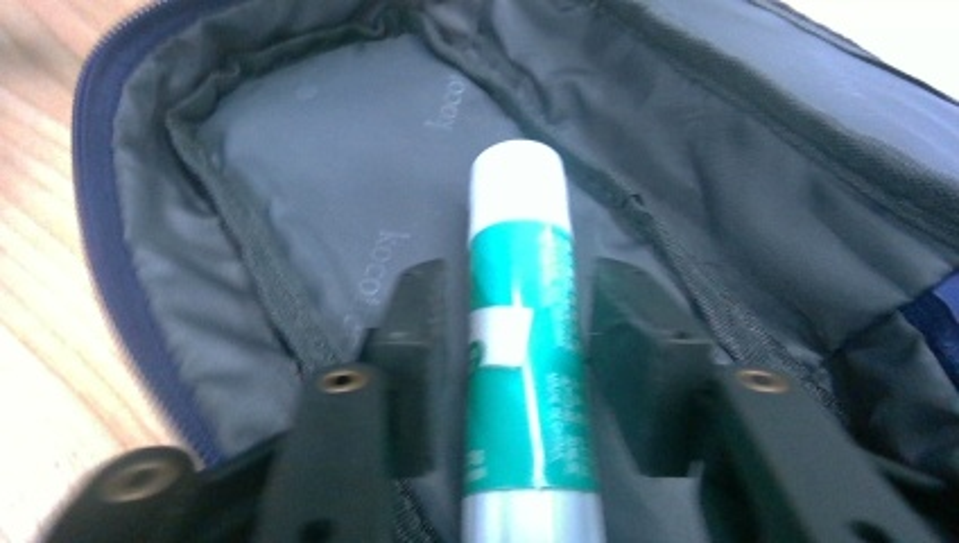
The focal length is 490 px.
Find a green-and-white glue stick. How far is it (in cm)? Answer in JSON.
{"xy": [530, 503], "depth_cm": 7.2}
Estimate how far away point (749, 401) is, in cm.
6.0
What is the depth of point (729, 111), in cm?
12.5
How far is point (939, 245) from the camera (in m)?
0.10
